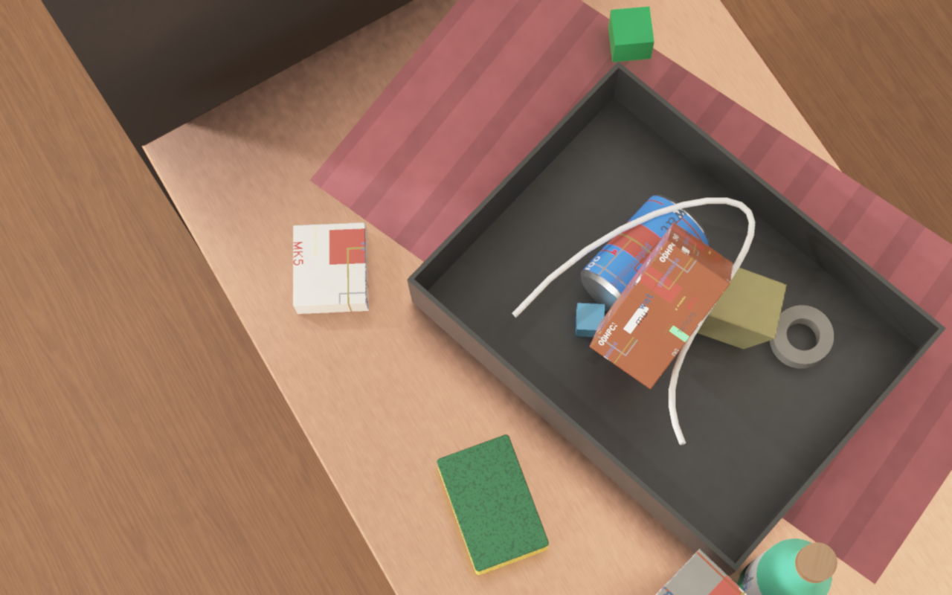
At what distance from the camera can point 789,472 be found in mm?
1431

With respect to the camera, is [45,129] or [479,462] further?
[45,129]

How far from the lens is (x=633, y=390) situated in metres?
1.46

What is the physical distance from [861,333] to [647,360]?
260mm

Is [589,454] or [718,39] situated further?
[718,39]

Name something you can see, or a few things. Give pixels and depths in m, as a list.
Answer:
- bottle (790,570): 1.216 m

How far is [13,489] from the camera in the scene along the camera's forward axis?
6.906 feet

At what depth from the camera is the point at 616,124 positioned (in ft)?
5.03

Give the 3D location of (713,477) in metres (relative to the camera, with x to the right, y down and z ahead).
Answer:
(0.225, 0.170, 1.431)

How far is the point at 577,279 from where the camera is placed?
148.9 centimetres

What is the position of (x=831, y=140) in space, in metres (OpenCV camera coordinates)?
(0.522, -0.231, 2.223)

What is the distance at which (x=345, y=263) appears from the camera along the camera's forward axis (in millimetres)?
1471

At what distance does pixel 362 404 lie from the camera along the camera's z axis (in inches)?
57.56

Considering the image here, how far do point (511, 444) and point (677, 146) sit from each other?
350 millimetres

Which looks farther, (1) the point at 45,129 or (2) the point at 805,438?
(1) the point at 45,129

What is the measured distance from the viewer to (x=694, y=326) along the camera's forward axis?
131.9 centimetres

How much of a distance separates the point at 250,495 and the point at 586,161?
822mm

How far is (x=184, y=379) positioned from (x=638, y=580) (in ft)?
3.08
